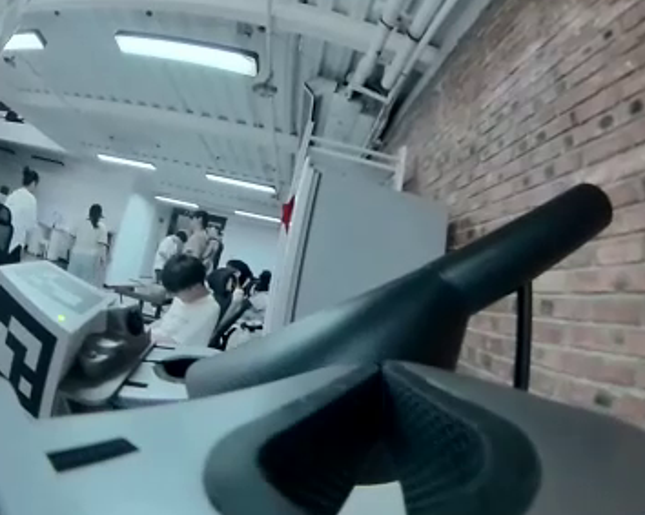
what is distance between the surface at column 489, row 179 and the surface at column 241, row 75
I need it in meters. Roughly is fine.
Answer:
2.59 meters
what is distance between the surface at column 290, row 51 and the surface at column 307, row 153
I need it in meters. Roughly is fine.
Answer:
1.19 meters
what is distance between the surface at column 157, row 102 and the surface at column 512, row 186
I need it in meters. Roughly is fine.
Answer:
4.09 meters
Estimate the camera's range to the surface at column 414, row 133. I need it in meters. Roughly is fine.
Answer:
1.62 meters
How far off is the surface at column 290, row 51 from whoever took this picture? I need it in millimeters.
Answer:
1938 millimeters
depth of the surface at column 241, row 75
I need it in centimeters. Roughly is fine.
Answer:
238 centimeters
